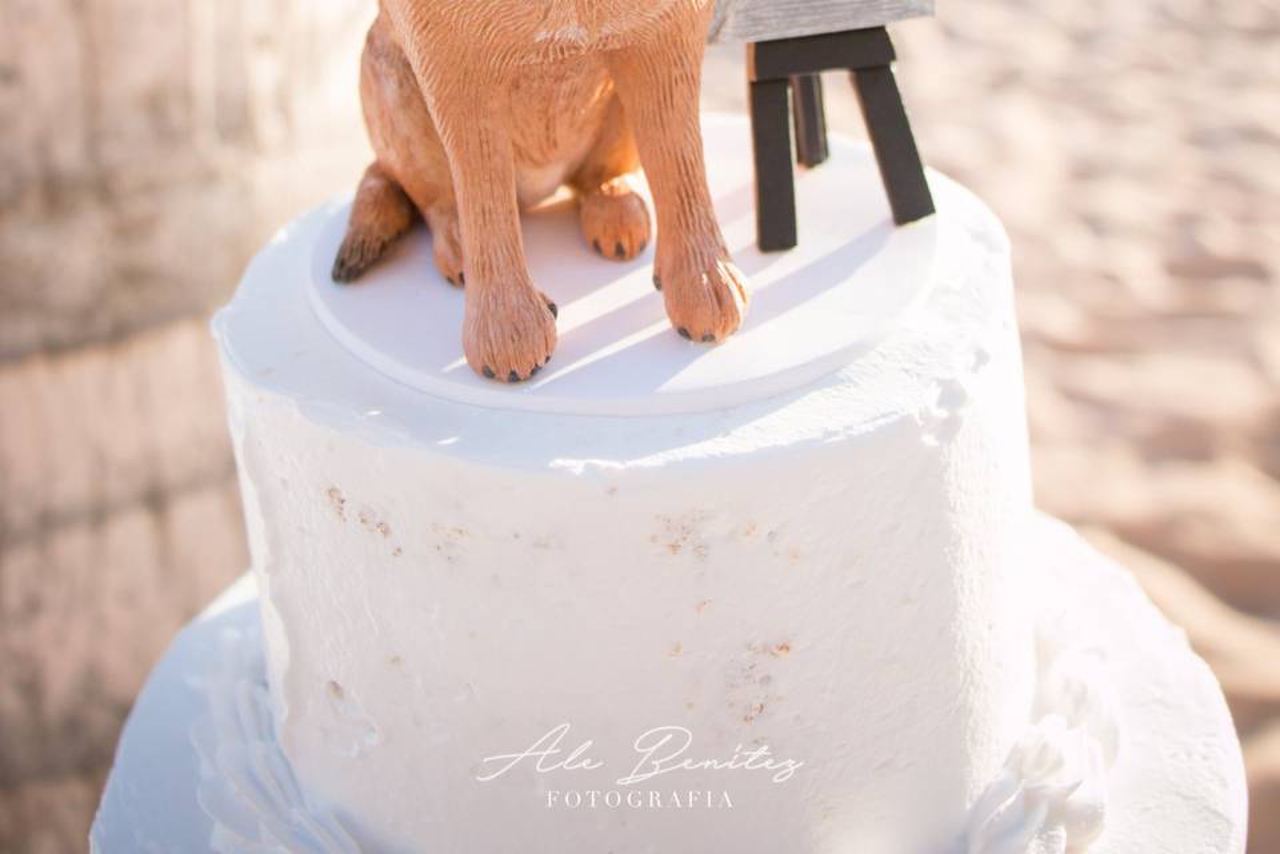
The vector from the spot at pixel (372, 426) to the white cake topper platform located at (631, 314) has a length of 2.2 inches.
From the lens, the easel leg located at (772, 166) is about 15.9 inches away.
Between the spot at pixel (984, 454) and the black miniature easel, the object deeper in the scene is the black miniature easel.
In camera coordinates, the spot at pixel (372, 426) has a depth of 14.2 inches.
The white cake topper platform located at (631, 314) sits 15.2 inches from the camera.
